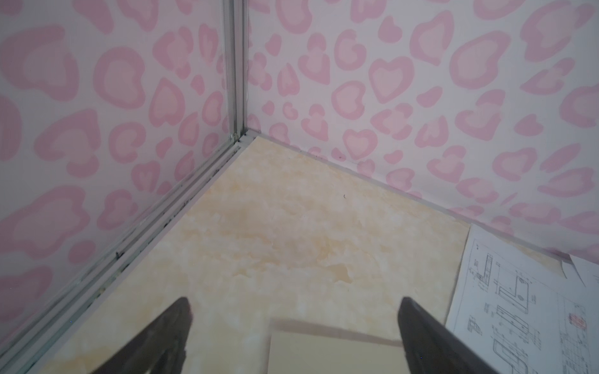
Operator: The point at column 212, row 146 and the point at column 81, row 205: which of them is farther from the lens?
Robot: The point at column 212, row 146
Operator: What's the range from the camera to the point at column 488, row 94, in mm?
Robot: ~357 mm
Operator: Estimate depth: the point at column 350, row 194. Use mm.
Robot: ~447 mm
Operator: Which one is more distant from the lens: the point at column 438, row 241 or the point at column 505, row 224?
Robot: The point at column 505, row 224
